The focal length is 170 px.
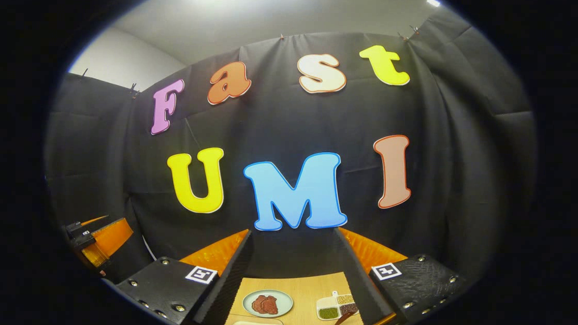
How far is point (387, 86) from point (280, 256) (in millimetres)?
894

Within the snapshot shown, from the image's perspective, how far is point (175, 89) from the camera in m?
0.640

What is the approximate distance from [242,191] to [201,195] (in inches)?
7.34

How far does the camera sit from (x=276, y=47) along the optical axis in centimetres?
61.5

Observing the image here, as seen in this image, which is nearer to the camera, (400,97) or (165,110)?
(400,97)

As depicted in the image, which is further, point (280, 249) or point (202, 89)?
point (202, 89)

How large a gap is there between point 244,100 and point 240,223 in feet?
1.766

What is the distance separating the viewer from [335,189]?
1.720ft

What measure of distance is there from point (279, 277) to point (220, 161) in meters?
0.625

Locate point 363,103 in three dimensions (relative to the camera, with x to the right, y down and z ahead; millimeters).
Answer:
(277, -248, 532)

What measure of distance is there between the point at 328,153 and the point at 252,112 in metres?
0.325

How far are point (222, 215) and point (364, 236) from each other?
1.818 ft

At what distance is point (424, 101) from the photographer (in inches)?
19.21

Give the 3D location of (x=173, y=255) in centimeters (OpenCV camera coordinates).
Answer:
(-62.4, 57.3, 58.6)

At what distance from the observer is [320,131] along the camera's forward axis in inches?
21.50

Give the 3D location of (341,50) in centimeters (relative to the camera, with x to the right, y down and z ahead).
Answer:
(23.9, -57.7, 56.4)

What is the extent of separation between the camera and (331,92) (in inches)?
21.71

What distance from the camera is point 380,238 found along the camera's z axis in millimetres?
521

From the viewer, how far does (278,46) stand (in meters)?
0.614

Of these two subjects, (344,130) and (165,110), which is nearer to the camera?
(344,130)

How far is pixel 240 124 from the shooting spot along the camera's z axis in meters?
0.587
